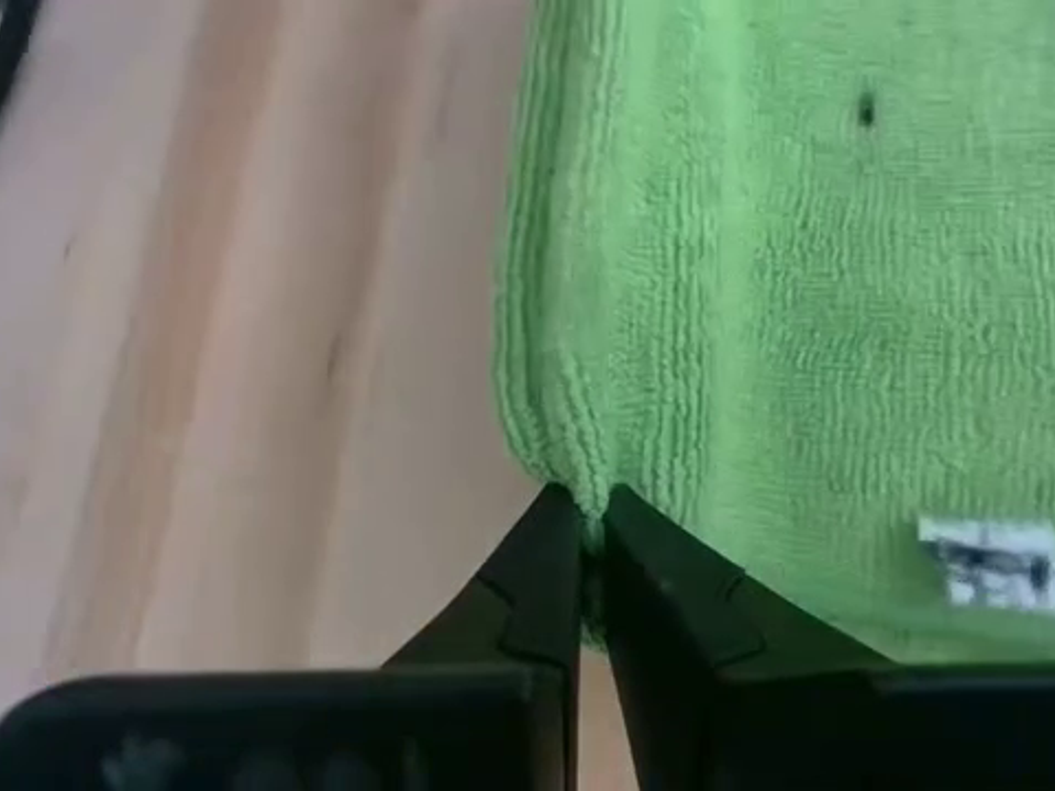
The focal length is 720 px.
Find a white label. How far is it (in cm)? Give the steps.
Position in the image: (1003, 563)
Edge pixels: (1002, 607), (1010, 522)
Apparent size = sqrt((1010 - 1002)^2 + (607 - 522)^2) = 85 px
Actual size: about 1.5 cm
Distance from the camera = focal length * actual size / apparent size = 720 * 1.5 / 85 = 12.7 cm
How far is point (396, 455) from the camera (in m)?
0.163
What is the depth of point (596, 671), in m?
0.141
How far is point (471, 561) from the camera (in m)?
0.153
